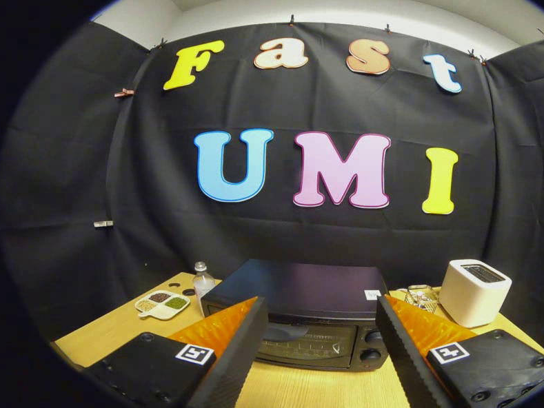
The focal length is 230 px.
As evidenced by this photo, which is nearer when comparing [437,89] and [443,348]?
[443,348]

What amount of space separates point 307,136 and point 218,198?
1.429 ft

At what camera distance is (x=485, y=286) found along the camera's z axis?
29.7cm

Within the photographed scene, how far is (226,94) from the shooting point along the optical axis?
33.47 inches

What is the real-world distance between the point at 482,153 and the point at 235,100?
45.18 inches

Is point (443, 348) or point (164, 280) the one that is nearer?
point (443, 348)

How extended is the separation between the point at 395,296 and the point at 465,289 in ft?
0.86

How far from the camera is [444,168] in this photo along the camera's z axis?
717 mm

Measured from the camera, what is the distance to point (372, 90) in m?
0.76

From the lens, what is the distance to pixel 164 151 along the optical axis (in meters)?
0.89

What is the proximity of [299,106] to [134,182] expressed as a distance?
825 millimetres

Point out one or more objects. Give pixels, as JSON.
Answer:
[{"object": "wooden table", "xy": [301, 398]}]

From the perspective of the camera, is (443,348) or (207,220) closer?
(443,348)

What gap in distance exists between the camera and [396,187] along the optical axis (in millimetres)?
760

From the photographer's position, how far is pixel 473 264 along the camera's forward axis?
0.42m

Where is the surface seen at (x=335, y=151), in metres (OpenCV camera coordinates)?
(0.229, -0.227, 0.795)

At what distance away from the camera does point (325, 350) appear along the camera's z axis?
0.29 metres

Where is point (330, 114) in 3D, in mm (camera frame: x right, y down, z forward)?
(211, -404, 793)
